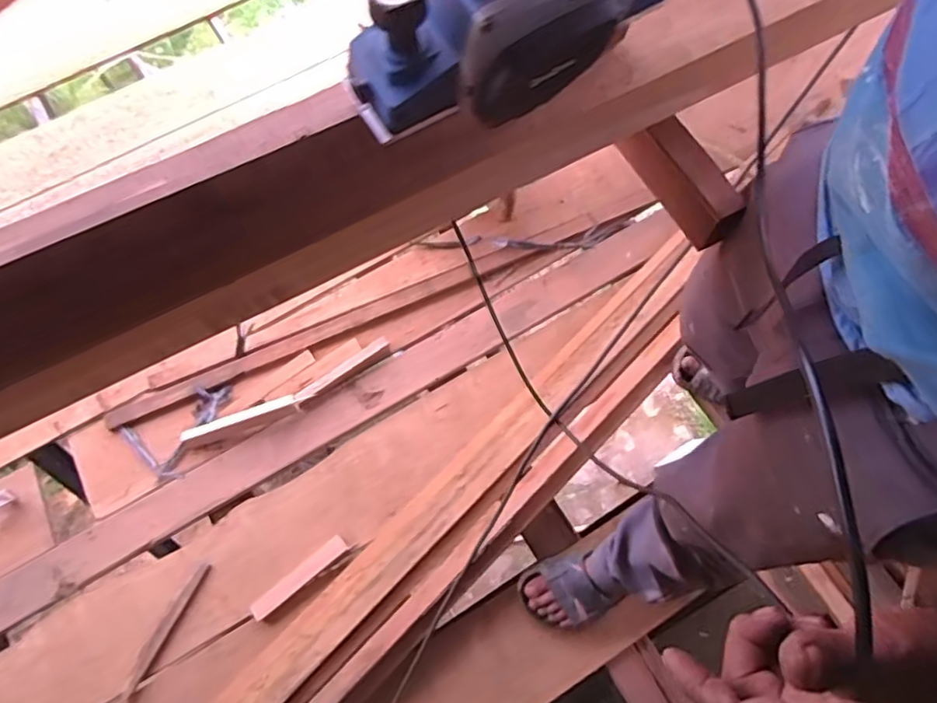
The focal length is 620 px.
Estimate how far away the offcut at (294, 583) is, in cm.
112.3
